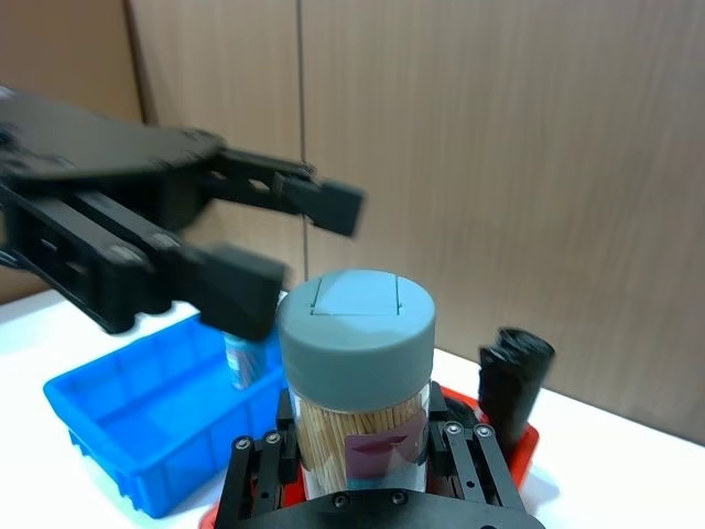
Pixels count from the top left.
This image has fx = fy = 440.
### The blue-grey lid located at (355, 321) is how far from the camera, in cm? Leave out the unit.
11.0

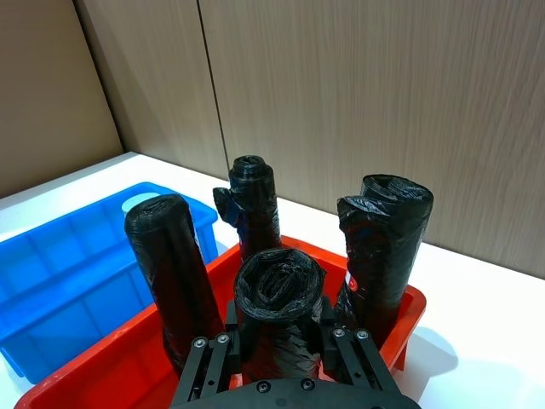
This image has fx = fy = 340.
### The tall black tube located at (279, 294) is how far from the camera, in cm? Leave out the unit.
13.3

